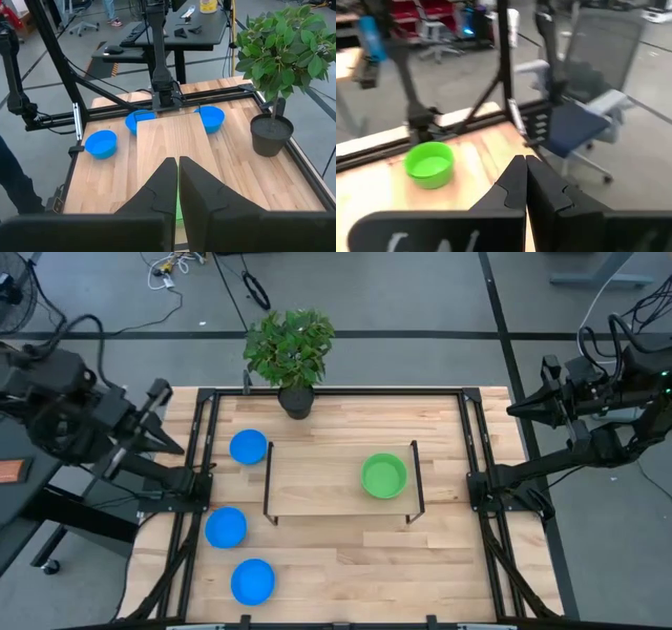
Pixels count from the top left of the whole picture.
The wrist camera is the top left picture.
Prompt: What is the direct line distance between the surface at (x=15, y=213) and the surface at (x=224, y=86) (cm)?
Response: 170.4 cm

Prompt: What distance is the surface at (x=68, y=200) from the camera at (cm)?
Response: 69.3 cm

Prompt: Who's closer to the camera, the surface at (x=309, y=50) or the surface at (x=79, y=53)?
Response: The surface at (x=309, y=50)

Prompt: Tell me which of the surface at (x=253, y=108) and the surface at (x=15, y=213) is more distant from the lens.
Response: The surface at (x=15, y=213)

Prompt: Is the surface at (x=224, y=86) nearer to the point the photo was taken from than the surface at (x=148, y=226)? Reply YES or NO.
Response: NO

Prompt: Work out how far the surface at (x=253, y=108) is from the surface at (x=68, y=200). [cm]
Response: 75.6 cm

